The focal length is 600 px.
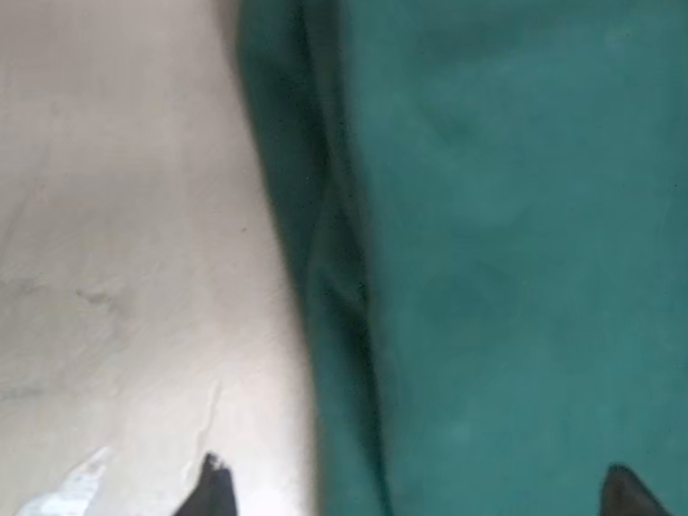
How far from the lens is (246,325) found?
16.6cm

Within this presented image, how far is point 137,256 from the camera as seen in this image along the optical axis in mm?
155

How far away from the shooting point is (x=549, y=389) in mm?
176

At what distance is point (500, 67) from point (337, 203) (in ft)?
0.19

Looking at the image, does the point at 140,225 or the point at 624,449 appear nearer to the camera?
the point at 140,225

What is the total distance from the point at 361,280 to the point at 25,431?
79mm

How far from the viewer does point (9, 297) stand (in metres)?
0.15

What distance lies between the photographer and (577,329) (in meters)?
0.18

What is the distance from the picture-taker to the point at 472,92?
0.506 feet

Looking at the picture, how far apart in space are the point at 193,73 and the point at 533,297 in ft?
0.35

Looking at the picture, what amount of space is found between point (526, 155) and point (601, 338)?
0.06 meters

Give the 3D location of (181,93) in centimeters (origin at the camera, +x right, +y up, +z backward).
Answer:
(-4.0, 4.0, -15.4)

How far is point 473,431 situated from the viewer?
0.550 ft

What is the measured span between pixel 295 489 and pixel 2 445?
69 mm

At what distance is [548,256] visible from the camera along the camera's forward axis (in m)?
0.17

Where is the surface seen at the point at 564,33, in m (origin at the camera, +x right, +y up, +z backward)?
(0.065, 0.062, -0.164)

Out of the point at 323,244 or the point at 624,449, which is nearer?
the point at 323,244

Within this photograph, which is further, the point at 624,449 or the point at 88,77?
the point at 624,449

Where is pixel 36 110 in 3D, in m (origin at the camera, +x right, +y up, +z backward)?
(-0.069, 0.033, -0.144)

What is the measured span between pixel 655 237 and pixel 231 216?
0.427ft

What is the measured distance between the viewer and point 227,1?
15.6cm
